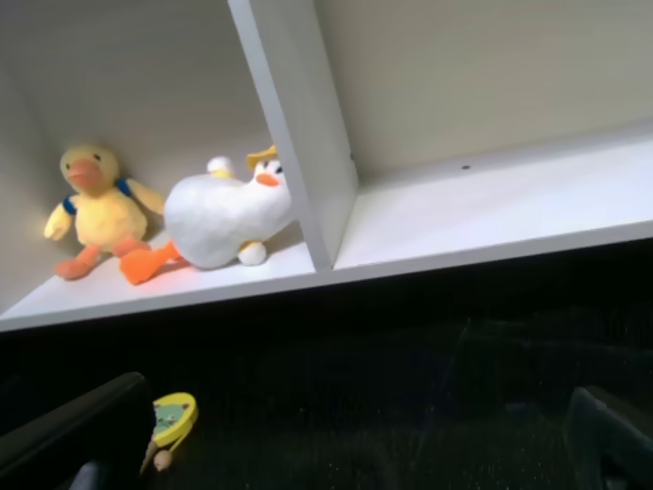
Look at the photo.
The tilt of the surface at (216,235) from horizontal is 85°.
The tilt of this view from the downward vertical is 65°.
